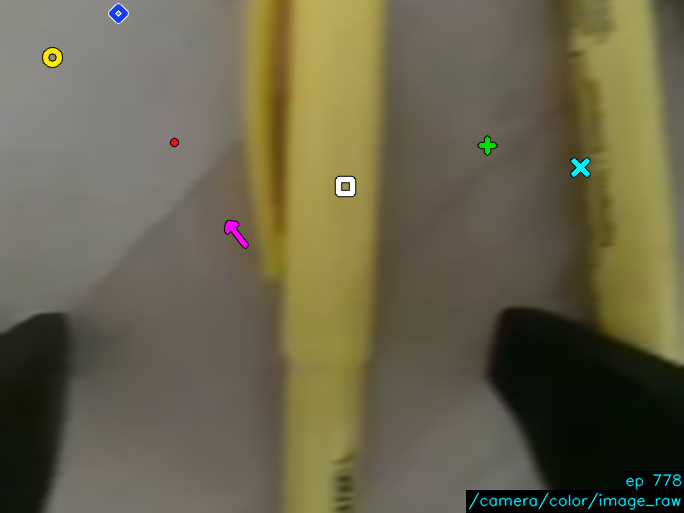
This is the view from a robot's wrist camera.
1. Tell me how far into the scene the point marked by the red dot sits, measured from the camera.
92 millimetres
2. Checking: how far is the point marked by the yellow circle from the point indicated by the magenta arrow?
29 millimetres
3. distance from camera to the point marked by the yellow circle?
87 millimetres
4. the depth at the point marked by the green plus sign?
96 millimetres
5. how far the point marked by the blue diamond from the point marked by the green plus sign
46 millimetres
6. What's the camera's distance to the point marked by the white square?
90 millimetres
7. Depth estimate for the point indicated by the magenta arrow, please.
95 millimetres
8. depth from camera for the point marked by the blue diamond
87 millimetres
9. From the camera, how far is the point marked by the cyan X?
99 millimetres
